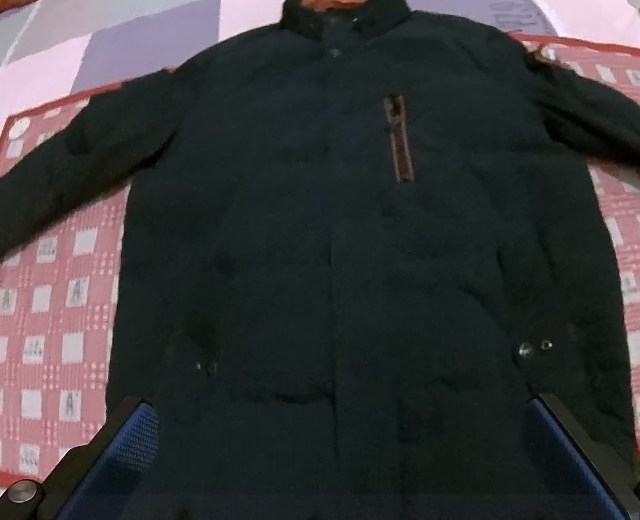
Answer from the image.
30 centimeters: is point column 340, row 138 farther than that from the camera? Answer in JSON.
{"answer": true}
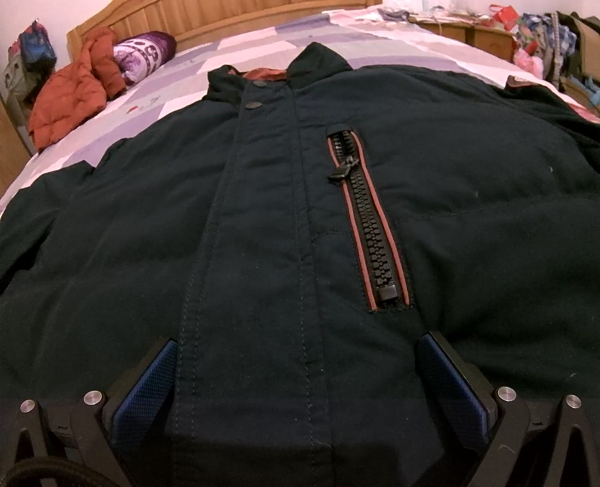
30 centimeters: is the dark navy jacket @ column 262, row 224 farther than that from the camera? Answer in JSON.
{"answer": false}
